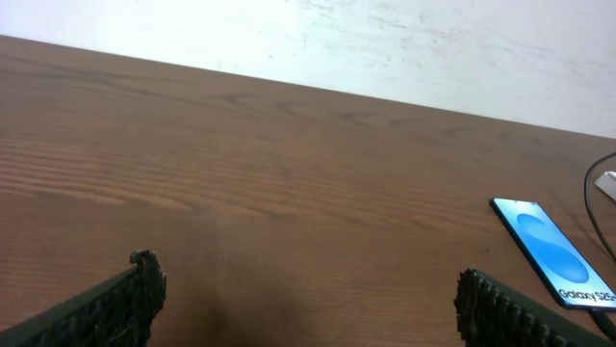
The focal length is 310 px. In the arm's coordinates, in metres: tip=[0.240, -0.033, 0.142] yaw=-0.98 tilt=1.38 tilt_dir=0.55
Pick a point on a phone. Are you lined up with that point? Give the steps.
Phone: at (578, 288)
Spot straight below the gripper: below the picture
Offset right in the picture ≈ 0.325 m
Offset up in the picture ≈ 0.132 m
Picture right, in the arm's axes = (cos(yaw), sin(yaw)) = (cos(-0.98), sin(-0.98)) = (0.557, -0.830)
Picture up, in the arm's axes = (-sin(yaw), cos(yaw)) = (0.830, 0.557)
Move = offset right * picture right + offset up * picture up = 0.325 * (0.557, -0.830) + 0.132 * (0.830, 0.557) = (0.291, -0.196) m
New position = tip + move = (0.240, -0.033) + (0.291, -0.196) = (0.531, -0.229) m
Length of the move = sqrt(0.291^2 + (-0.196)^2) = 0.351 m
Lined up (within 0.02 m)? 0.351 >= 0.02, so no
